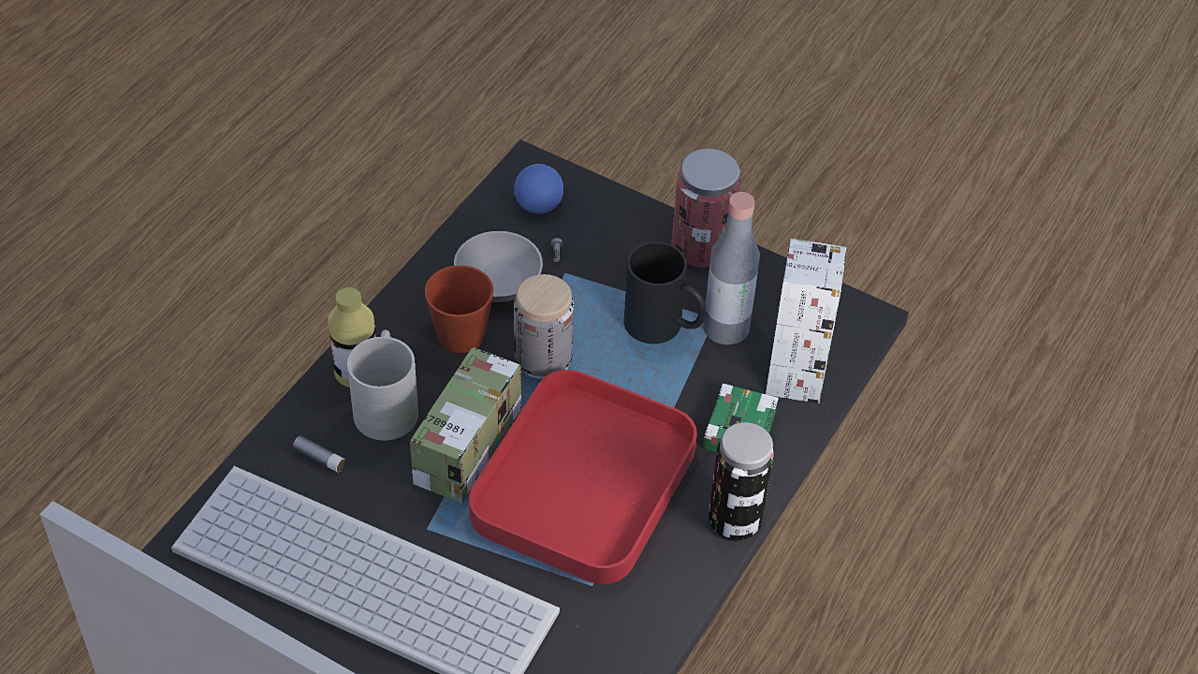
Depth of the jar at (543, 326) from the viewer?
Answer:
2.23 meters
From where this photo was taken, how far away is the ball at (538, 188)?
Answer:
2.45 meters
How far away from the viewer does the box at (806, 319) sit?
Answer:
2.19 meters
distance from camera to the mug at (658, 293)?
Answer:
2.28 meters
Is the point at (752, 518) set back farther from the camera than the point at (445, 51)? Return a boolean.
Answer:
false
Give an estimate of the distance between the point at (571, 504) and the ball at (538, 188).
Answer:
0.48 meters
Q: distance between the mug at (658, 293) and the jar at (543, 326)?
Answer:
0.16 meters
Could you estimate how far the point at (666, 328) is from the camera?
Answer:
2.34 meters
